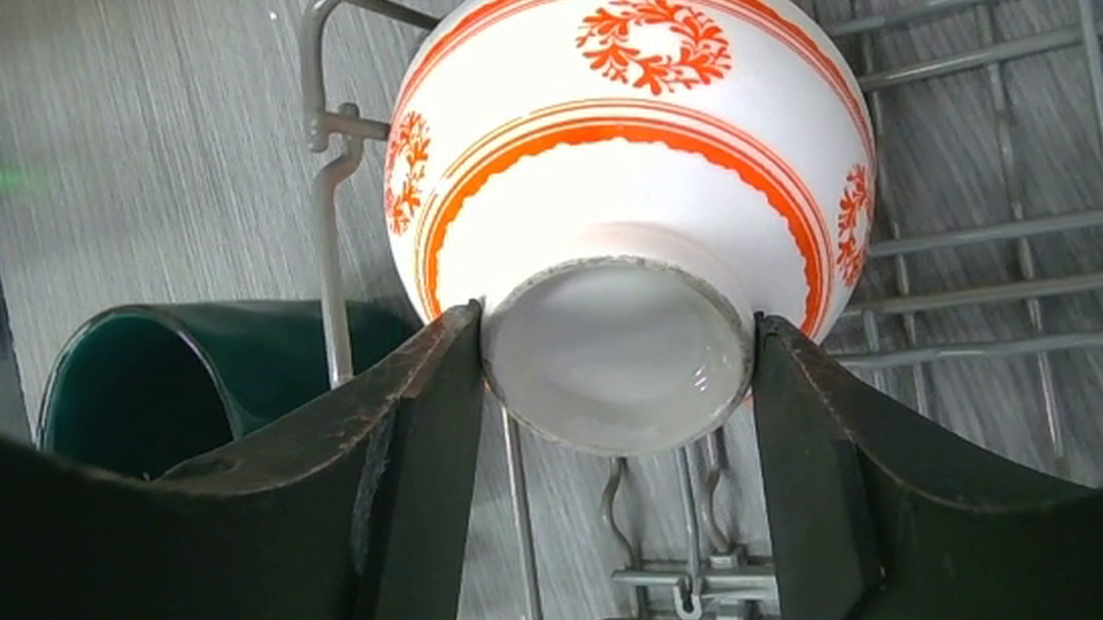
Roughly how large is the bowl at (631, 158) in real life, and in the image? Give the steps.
Real size ≈ 8.4 cm
Opposite edges: (484, 318), (805, 17)
Size in pixels = sqrt((805 - 484)^2 + (318 - 17)^2) = 440 px
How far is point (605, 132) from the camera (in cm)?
13.5
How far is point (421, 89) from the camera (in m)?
0.156
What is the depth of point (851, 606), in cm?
9.0
